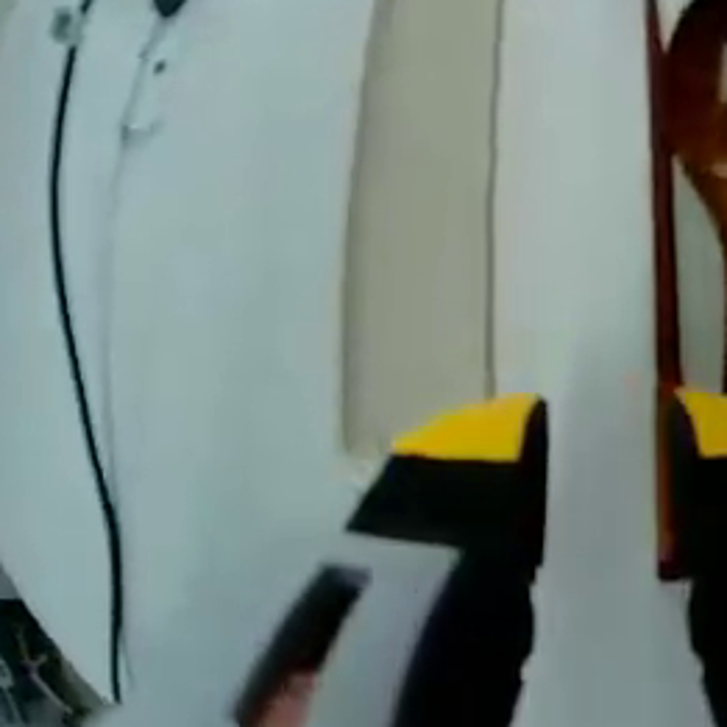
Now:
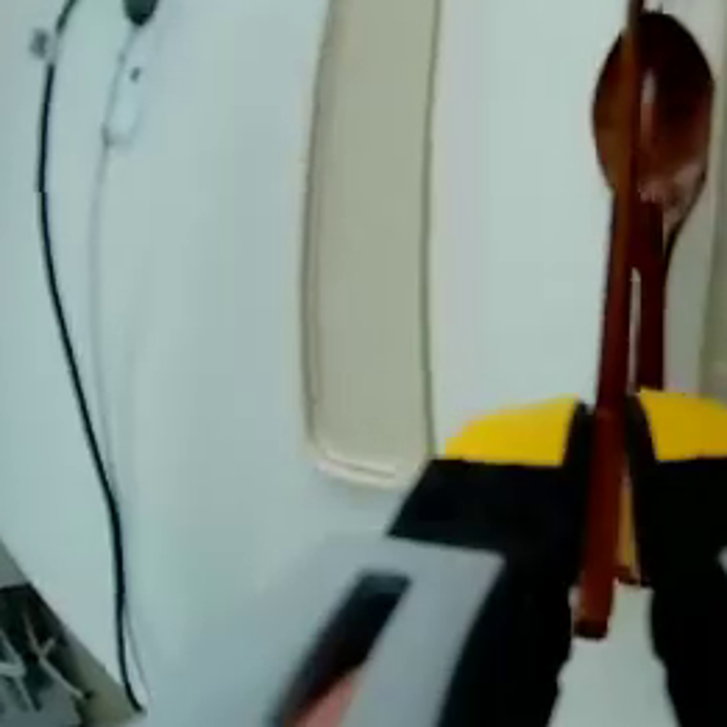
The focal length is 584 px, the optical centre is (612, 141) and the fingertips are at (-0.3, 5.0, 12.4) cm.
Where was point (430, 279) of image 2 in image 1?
[490, 270]
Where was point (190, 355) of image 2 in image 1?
[210, 357]
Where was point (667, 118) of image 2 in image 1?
out of view
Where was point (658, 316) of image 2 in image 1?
out of view
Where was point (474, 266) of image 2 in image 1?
[540, 254]
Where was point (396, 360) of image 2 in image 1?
[450, 360]
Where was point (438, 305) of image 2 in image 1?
[499, 297]
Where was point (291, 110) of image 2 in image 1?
[334, 96]
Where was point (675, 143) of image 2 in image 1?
out of view
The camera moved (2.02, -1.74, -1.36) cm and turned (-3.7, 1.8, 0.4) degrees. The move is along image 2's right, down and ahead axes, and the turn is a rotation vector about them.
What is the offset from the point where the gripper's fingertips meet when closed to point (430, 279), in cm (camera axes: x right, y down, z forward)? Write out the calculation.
Match in image 1: (490, 270)
Lens distortion: too large to triangulate
Depth by eye ≈ 19.1 cm
Right of the camera ≈ -6.3 cm
Down from the camera ≈ 4.8 cm
From the fingertips = (right, down, depth) − fingertips = (-6.3, 4.8, 19.1) − (-0.3, 5.0, 12.4) = (-6.0, -0.2, 6.7) cm
Between the fingers? no
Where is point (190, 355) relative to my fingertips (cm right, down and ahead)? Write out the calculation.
Match in image 1: (210, 357)
Lens distortion: too large to triangulate
Depth by eye ≈ 20.6 cm
Right of the camera ≈ -19.7 cm
Down from the camera ≈ 10.0 cm
From the fingertips = (right, down, depth) − fingertips = (-19.7, 10.0, 20.6) − (-0.3, 5.0, 12.4) = (-19.4, 5.0, 8.2) cm
Between the fingers? no
